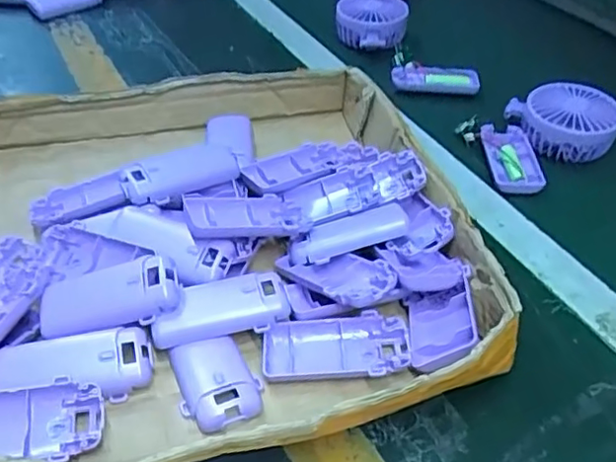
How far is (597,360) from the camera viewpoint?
0.42m

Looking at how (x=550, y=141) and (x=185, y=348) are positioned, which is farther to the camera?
(x=550, y=141)

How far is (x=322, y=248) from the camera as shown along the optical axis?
45.7 centimetres

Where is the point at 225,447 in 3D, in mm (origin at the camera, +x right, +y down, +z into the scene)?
(-43, 114, 315)

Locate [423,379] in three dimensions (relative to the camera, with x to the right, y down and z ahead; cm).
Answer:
(6.5, 8.3, 33.9)

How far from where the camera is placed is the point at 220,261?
0.44 metres

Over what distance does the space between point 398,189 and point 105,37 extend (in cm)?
51.2

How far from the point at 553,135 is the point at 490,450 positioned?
34.1 centimetres

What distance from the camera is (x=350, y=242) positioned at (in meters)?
0.46

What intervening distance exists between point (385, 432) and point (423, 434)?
23mm

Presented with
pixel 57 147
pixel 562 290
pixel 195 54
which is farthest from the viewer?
pixel 195 54

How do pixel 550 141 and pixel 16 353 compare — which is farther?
pixel 550 141

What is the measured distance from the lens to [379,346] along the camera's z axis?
406mm

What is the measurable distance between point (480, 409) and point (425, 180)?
184mm

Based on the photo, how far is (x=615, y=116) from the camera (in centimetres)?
59.9

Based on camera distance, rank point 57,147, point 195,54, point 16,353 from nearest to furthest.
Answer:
1. point 16,353
2. point 57,147
3. point 195,54

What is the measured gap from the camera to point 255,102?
61.4 centimetres

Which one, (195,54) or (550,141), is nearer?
(550,141)

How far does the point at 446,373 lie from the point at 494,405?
78mm

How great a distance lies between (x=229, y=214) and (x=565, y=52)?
729 mm

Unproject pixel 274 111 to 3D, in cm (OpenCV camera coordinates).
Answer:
(-3.4, -12.3, 62.5)

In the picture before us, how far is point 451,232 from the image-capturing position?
446mm

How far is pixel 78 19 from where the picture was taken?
83.2 centimetres
